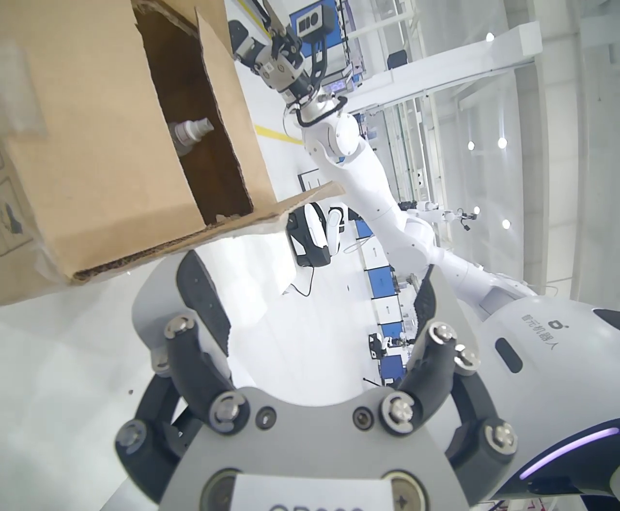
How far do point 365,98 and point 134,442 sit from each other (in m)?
6.308

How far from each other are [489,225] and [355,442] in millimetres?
6997

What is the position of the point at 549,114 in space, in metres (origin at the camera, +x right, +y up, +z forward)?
(4.023, 2.425, 3.571)

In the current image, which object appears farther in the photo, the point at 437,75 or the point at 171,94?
the point at 437,75

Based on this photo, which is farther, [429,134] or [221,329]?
[429,134]

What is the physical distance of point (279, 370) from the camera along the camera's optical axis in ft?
6.153

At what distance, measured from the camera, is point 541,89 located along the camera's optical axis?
11.472 feet

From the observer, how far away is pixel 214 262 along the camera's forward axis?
455 millimetres

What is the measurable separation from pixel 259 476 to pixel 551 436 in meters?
0.402

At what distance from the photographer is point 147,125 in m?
0.178

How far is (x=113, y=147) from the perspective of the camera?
0.149 meters

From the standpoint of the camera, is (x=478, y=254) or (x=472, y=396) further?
(x=478, y=254)

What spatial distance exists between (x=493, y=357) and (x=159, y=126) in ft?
1.682

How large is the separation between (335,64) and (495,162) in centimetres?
403.9

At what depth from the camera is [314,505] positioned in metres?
0.043

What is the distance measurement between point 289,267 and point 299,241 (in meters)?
1.549

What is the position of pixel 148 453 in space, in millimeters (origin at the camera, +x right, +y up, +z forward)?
(-48, -57, 61)

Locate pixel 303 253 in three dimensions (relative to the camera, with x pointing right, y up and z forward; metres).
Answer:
(-0.115, 0.024, 2.431)

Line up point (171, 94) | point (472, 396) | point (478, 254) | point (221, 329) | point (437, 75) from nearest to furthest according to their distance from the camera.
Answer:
point (472, 396), point (221, 329), point (171, 94), point (437, 75), point (478, 254)

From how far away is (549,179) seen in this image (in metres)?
3.980

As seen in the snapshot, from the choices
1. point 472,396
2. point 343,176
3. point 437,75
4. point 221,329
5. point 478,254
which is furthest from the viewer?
point 478,254

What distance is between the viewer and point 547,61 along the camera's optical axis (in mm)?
3240

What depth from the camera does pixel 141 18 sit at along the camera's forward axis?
0.206 metres
